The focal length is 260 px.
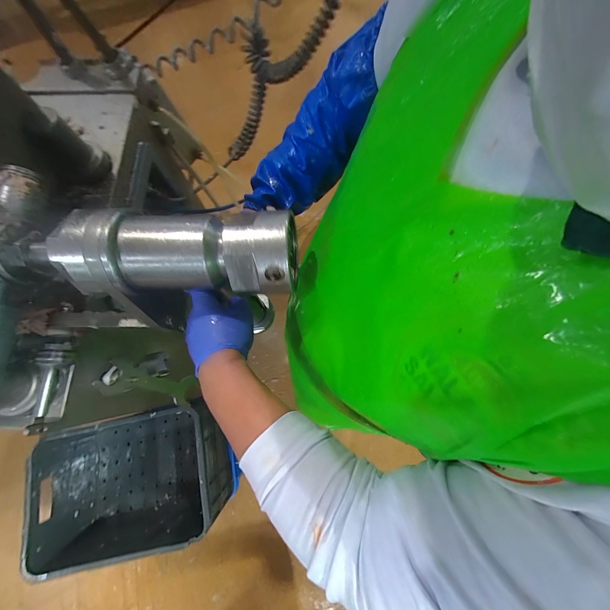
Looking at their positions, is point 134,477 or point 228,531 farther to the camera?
point 228,531

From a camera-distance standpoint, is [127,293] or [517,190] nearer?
[517,190]

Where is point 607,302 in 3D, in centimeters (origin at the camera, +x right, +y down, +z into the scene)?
(11.6, -0.1, 10.0)

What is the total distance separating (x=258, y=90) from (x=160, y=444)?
1.387 meters

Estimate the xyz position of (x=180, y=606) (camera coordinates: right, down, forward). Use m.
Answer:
(-0.507, 1.231, 1.057)

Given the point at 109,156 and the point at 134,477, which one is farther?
the point at 134,477

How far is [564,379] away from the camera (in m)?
0.104

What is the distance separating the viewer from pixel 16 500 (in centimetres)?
132.0

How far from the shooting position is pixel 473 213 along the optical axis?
14.4 cm

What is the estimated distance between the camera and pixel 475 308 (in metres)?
0.137

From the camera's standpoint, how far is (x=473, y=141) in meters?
0.143

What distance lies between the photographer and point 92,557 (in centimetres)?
72.8

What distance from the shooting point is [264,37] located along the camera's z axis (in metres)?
0.906

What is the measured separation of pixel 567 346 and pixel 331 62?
401 millimetres

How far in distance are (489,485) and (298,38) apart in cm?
206.7

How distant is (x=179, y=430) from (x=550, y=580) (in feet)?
3.736

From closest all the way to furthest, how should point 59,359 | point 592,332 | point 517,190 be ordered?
point 592,332
point 517,190
point 59,359

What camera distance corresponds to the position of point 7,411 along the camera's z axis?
1.319 feet

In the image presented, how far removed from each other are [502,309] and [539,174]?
6.5cm

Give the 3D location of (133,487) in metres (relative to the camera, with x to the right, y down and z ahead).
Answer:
(-0.637, 0.675, 0.960)

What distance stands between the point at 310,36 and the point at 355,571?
1.222 m

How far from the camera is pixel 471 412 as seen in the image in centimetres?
13.4

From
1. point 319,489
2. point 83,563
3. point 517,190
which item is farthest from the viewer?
point 83,563
